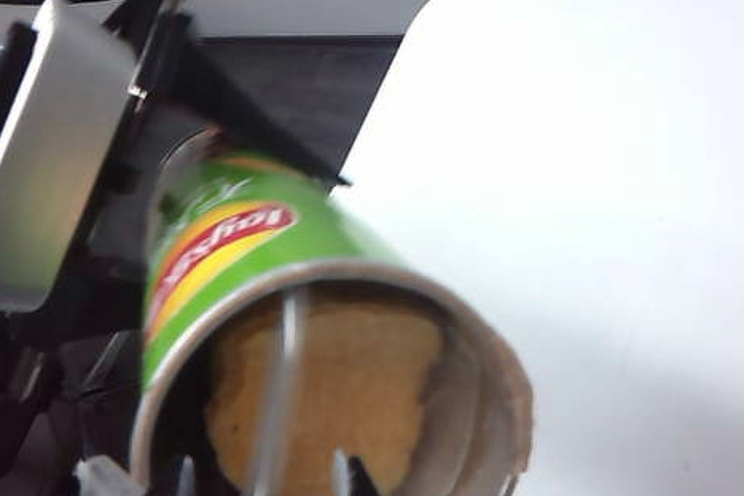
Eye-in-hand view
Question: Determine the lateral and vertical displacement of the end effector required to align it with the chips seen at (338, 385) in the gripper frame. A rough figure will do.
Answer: It's 1 centimetre right and 3 centimetres down in the gripper's frame.

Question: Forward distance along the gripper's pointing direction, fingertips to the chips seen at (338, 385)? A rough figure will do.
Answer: 4 centimetres.

